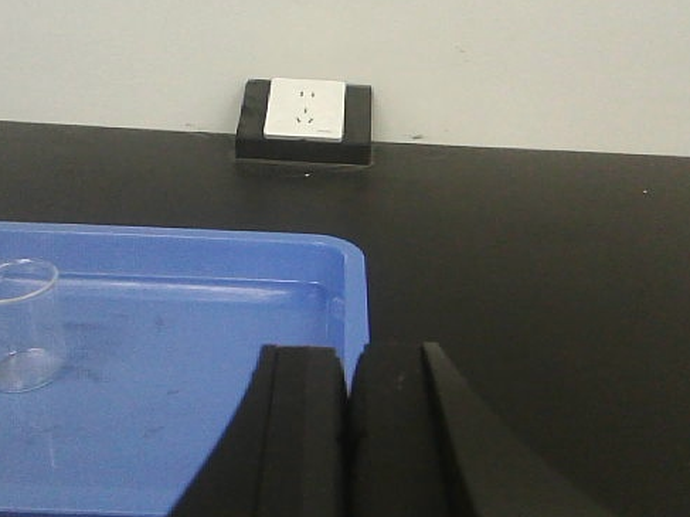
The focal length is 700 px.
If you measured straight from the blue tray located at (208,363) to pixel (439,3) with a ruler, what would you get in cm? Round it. 51cm
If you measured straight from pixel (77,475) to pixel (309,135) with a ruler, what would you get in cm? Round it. 47cm
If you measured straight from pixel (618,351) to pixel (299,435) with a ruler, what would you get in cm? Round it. 42cm
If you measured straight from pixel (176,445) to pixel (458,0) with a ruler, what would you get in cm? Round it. 58cm
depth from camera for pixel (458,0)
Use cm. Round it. 76cm
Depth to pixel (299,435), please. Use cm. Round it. 9cm
